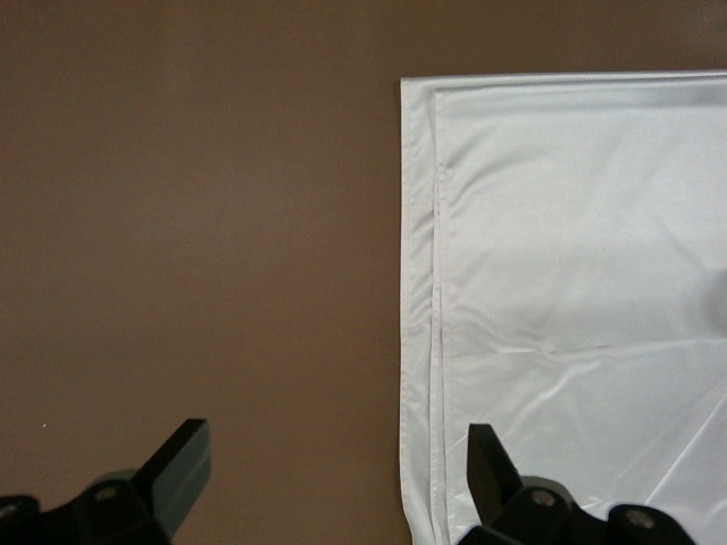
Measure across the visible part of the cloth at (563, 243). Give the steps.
Physical size: about 56.0 cm
Edge pixels: (563, 75), (563, 484)
Size in pixels = 484 - 75 = 409 px
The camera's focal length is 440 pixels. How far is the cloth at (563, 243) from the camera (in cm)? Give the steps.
Distance = focal length * physical size / size in pixels = 440 * 56.0 / 409 = 60.2 cm
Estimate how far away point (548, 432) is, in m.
0.615
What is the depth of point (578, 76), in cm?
56.3
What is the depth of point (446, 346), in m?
0.605
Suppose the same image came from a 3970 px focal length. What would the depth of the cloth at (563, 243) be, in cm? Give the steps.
Distance = focal length * physical size / size in pixels = 3970 * 56.0 / 409 = 543.6 cm
